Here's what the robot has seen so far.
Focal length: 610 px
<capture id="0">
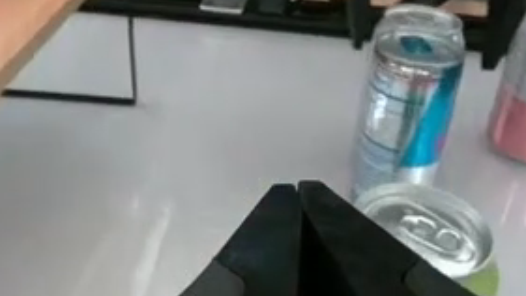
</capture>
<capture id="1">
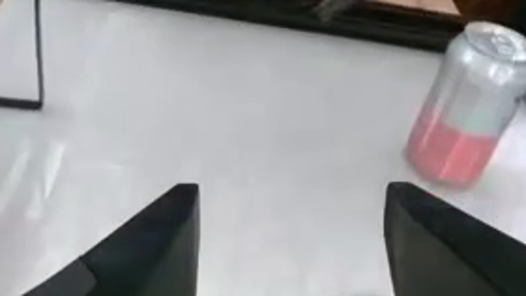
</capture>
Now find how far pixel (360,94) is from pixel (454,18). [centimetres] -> 22.0
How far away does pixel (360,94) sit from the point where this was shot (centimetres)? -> 58.0
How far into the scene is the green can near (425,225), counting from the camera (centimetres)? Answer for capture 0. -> 24.3
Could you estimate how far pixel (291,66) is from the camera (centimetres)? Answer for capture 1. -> 59.4
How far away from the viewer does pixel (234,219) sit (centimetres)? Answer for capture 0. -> 42.2
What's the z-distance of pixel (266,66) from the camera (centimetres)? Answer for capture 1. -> 58.5
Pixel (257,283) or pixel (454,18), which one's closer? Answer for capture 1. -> pixel (257,283)
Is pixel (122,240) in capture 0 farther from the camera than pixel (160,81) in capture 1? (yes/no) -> no
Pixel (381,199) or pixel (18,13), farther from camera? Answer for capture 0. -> pixel (18,13)
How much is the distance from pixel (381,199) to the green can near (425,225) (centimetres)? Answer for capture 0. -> 2.0
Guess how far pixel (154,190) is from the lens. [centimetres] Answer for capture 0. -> 44.3
